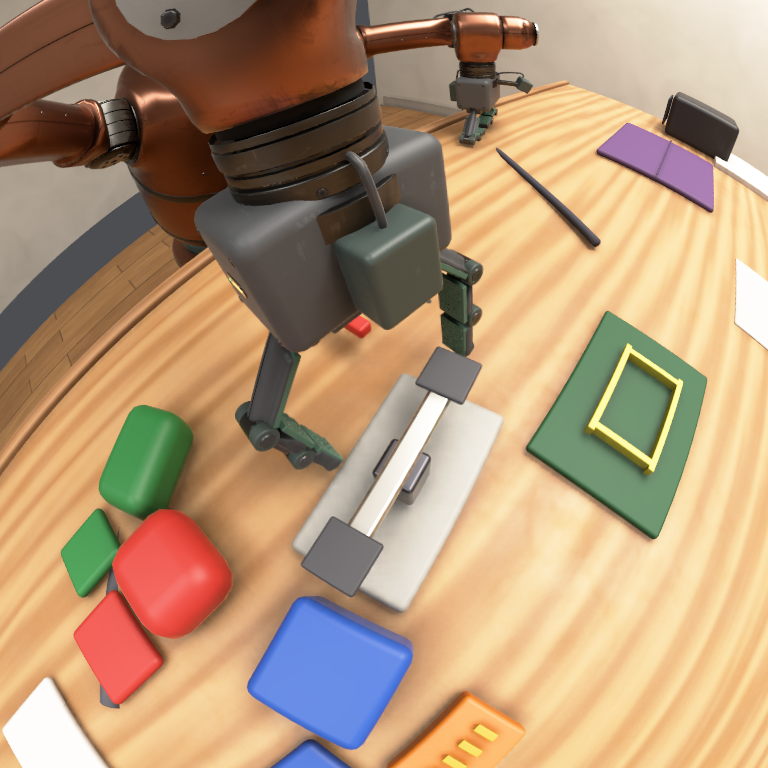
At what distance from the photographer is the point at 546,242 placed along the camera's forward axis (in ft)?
1.28

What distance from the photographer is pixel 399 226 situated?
0.386ft

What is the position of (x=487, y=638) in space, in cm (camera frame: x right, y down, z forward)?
(6.7, 16.5, 19.7)

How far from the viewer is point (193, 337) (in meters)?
0.35

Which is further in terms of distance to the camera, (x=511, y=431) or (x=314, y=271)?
(x=511, y=431)

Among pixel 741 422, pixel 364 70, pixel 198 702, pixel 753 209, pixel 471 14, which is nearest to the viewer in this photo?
pixel 364 70

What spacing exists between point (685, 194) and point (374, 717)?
2.659 feet

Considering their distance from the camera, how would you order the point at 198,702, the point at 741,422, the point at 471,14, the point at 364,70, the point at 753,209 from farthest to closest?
the point at 753,209
the point at 471,14
the point at 741,422
the point at 198,702
the point at 364,70

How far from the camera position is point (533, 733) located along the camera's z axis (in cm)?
15.5

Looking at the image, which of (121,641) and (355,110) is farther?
(121,641)

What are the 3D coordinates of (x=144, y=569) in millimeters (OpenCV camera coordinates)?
(-154, 119, 186)

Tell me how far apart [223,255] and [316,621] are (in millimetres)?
183

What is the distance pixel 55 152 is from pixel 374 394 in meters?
0.50

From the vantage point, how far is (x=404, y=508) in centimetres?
24.0

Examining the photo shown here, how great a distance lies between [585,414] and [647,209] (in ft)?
1.37

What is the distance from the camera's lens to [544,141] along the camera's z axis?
0.56 m

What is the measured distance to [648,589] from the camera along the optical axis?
196 millimetres

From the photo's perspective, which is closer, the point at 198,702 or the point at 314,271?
the point at 314,271

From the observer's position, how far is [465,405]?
277mm

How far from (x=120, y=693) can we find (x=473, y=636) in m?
0.27

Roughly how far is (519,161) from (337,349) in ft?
1.50

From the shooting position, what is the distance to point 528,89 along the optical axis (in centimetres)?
47.2

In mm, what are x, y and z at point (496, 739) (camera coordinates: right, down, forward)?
(68, 214, 146)
